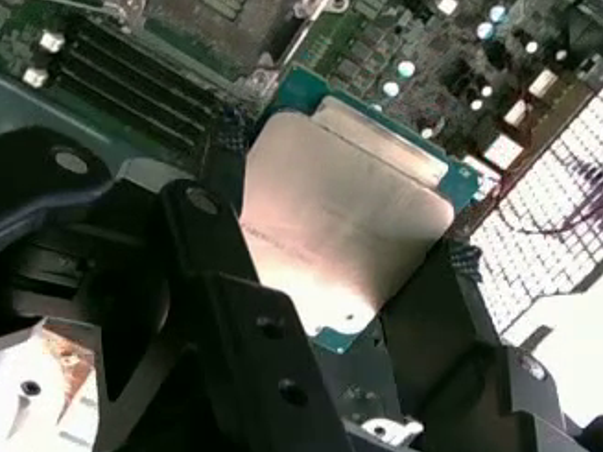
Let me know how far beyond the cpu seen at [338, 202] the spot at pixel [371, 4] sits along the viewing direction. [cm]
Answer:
21.2 cm
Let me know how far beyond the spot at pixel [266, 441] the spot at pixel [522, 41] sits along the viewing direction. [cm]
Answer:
29.4 cm
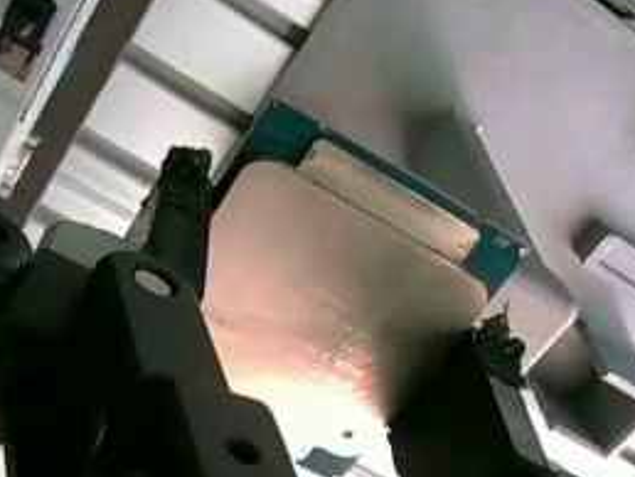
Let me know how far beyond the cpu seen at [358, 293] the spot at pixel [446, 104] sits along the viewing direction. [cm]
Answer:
24.9 cm
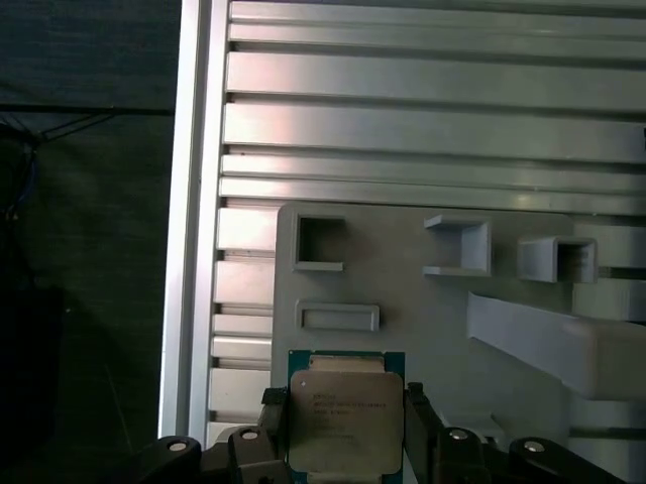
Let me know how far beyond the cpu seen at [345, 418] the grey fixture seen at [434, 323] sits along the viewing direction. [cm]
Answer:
14.0 cm
